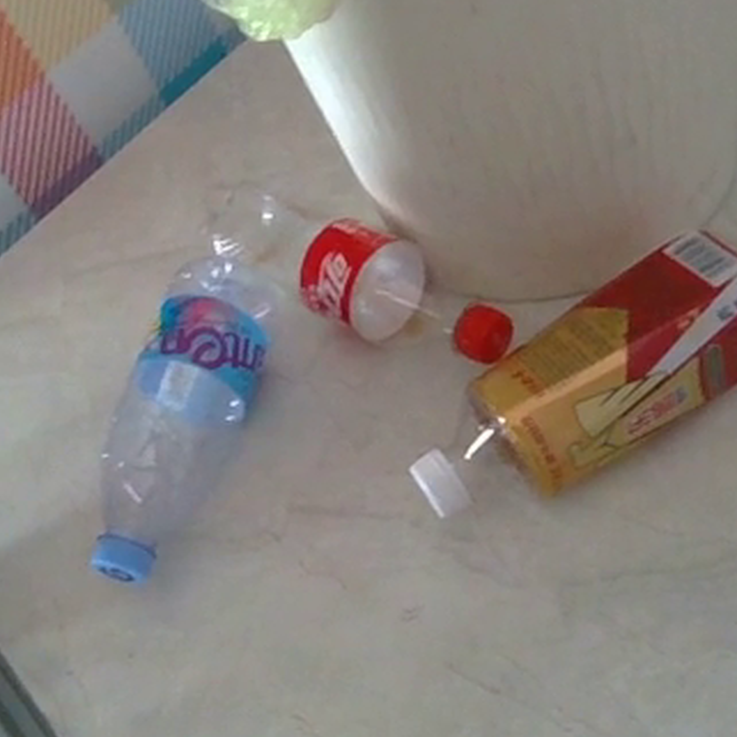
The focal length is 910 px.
Where is the blue cap left-right relative to the gripper fingers, and how far?
Answer:
Left by 4 inches
What's the forward offset of the blue cap from the fingertips along the tool axis?
Answer:
12 inches
